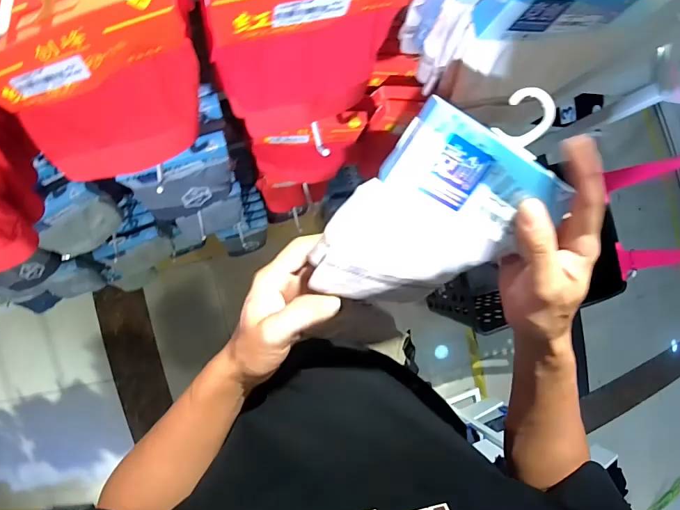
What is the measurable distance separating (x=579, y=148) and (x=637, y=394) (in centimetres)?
245.6

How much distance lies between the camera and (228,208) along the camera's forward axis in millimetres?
794

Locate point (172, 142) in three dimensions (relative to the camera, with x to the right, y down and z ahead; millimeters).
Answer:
(-126, -87, 299)

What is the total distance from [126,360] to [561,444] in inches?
62.81

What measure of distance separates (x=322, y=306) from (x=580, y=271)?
0.616 ft

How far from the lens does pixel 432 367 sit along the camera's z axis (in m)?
1.615

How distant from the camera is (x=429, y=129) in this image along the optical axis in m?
0.227

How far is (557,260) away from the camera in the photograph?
257mm

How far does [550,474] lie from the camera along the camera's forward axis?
0.339 m

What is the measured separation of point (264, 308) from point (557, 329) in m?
0.226

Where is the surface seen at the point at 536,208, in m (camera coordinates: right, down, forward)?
(0.124, -0.031, 0.250)

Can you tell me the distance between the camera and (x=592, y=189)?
23.6 centimetres

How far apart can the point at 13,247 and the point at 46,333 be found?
62.97 inches

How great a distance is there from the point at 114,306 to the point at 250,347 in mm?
1429

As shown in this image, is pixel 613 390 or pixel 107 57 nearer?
pixel 107 57

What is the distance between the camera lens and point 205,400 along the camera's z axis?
33.1 centimetres

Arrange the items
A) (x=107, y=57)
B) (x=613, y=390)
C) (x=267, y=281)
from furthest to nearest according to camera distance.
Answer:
(x=613, y=390), (x=267, y=281), (x=107, y=57)

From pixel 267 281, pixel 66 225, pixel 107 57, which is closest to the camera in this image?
pixel 107 57

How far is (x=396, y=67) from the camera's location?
0.460m

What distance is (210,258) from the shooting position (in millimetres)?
1467

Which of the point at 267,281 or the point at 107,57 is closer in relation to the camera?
the point at 107,57

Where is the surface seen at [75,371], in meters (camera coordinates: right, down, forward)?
(-1.102, 0.467, 1.477)
